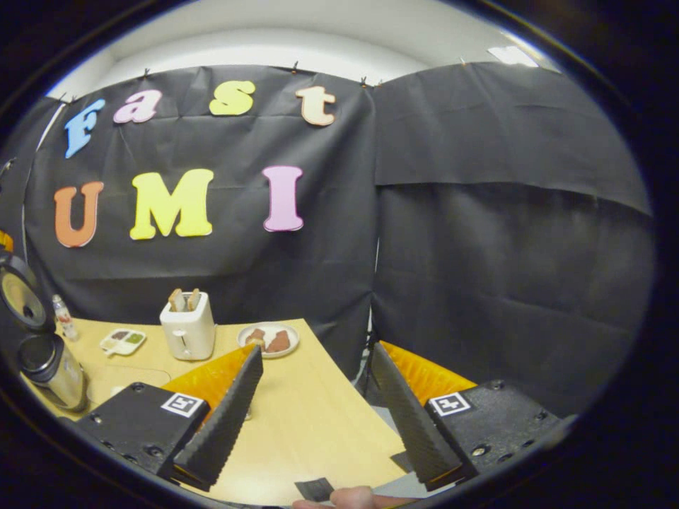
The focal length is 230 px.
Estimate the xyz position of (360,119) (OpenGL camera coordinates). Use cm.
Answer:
(14.0, 85.6, -106.6)

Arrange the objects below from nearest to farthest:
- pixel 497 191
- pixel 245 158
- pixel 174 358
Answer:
pixel 174 358 < pixel 497 191 < pixel 245 158

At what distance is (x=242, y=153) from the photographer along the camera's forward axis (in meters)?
0.845

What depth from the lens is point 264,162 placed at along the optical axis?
89.6 centimetres

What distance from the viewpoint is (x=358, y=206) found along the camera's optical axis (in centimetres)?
108.0

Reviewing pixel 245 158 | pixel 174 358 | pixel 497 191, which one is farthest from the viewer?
pixel 245 158

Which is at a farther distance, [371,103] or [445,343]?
[371,103]

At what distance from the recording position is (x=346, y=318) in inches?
44.68

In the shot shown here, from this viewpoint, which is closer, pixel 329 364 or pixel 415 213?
pixel 329 364

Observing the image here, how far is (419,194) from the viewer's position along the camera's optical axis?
91.6cm

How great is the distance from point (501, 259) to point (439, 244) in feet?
0.892

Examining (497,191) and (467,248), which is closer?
(497,191)

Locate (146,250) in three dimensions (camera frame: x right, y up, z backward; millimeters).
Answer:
(-772, 24, -675)

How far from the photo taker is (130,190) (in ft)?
1.981

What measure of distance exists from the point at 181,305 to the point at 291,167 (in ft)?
2.555

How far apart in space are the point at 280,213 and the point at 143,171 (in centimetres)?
66.4

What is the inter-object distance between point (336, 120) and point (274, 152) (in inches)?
16.48

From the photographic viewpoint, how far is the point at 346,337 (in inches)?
45.14

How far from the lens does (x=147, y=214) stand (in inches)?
26.30

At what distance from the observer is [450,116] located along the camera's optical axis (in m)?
0.709

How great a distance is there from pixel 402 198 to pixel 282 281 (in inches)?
27.19

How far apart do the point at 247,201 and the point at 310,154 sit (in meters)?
0.384

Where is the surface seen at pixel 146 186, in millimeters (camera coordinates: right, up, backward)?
(-781, 332, -645)
